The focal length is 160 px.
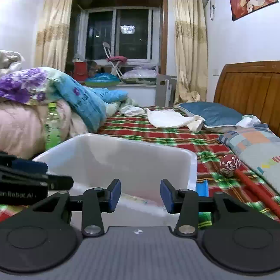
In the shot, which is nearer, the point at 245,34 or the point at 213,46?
the point at 245,34

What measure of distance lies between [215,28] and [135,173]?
2.145m

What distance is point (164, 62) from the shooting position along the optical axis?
205.3 cm

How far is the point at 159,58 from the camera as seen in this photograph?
2290 mm

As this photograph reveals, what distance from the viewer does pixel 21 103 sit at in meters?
0.468

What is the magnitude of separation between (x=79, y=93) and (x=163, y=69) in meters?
1.768

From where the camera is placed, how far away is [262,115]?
32.83 inches

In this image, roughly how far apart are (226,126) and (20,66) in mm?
1112

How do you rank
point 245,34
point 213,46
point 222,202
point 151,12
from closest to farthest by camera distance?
point 222,202
point 245,34
point 213,46
point 151,12

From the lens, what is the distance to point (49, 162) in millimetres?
278

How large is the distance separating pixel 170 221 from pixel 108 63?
108.80 inches

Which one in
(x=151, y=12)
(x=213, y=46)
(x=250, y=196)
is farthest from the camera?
(x=151, y=12)

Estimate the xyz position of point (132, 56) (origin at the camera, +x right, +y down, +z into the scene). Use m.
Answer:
(-0.131, -1.467, 2.565)

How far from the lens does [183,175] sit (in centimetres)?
30.4

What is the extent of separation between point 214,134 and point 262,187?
523 mm

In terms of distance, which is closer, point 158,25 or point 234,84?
point 234,84

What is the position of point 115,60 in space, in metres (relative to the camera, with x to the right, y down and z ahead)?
(-0.399, -1.290, 2.362)

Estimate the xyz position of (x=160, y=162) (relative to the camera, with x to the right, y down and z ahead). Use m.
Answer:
(0.043, 0.048, 0.332)

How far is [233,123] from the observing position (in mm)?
866

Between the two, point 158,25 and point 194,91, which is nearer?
point 194,91

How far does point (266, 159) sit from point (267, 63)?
82.4 cm

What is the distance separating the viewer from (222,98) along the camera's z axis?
141.0cm

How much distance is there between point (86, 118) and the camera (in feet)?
2.190
